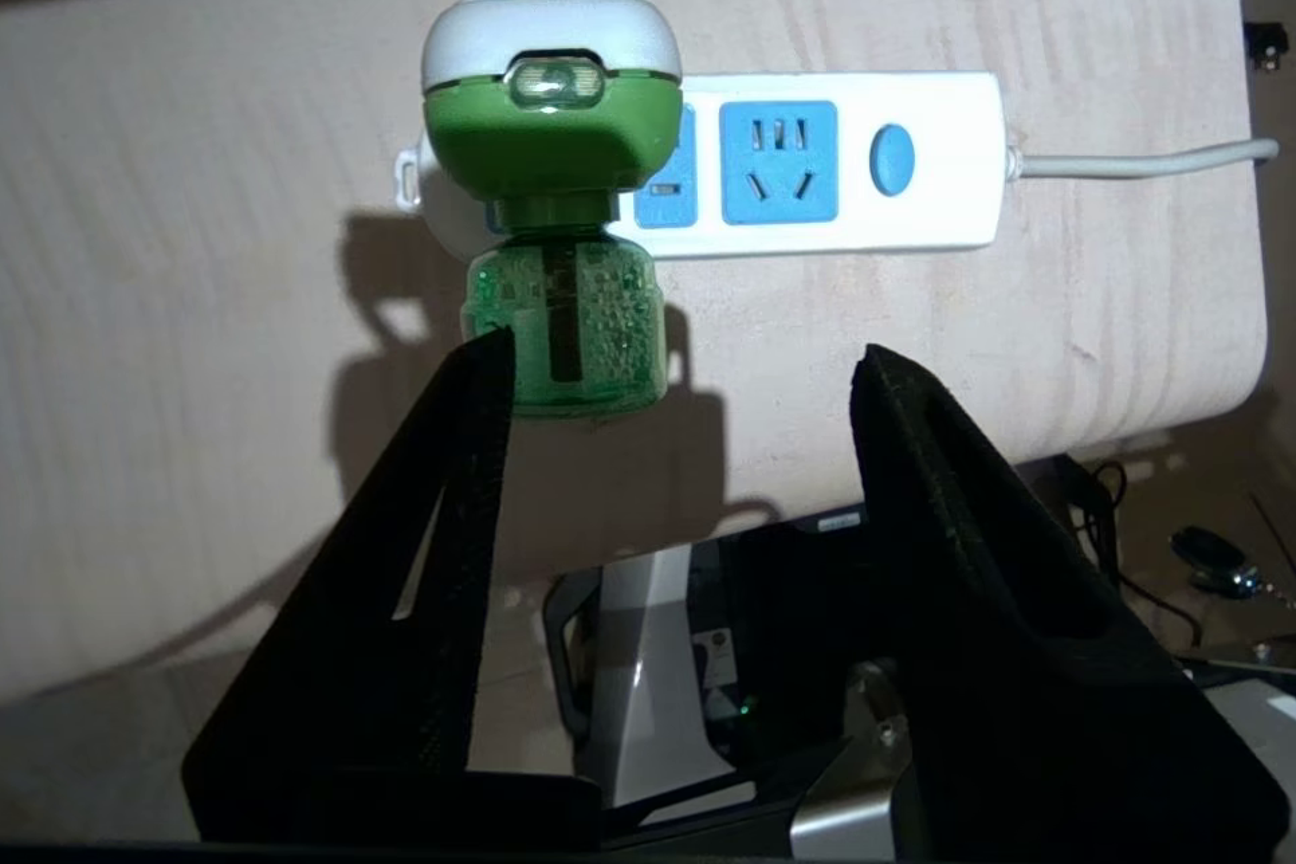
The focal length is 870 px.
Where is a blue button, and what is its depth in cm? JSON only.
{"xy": [895, 150], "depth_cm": 25.1}
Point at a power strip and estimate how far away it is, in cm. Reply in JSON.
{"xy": [829, 161], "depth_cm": 24.9}
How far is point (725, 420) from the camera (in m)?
0.29
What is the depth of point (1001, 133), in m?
0.26
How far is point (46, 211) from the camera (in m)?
0.25
